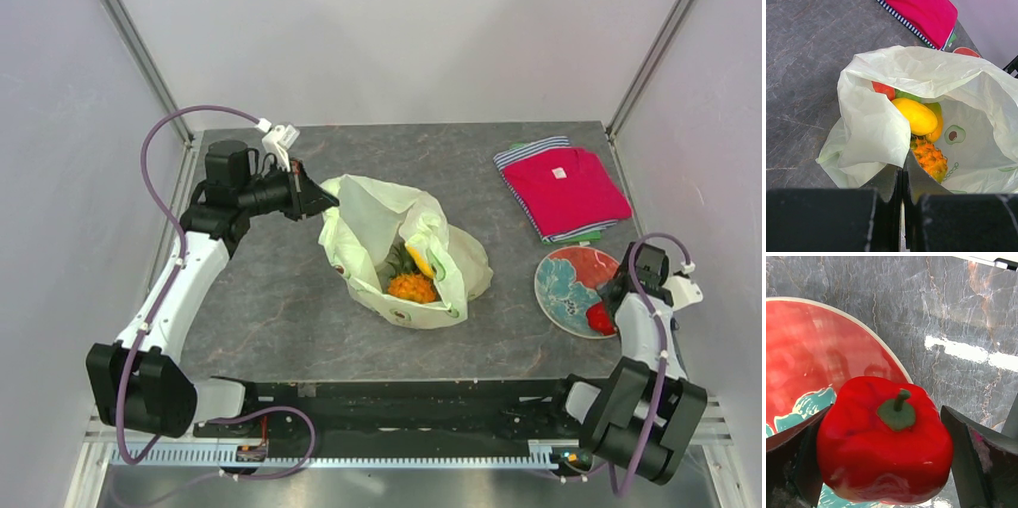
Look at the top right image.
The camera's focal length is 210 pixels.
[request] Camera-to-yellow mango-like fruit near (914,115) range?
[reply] 0.367 metres.
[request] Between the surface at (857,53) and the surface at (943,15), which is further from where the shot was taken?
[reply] The surface at (943,15).
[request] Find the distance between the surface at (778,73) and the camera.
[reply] 0.377 metres.
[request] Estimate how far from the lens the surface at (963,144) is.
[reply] 0.367 metres.
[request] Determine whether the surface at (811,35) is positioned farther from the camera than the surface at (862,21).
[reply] No.
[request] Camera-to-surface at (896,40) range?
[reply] 0.540 metres.
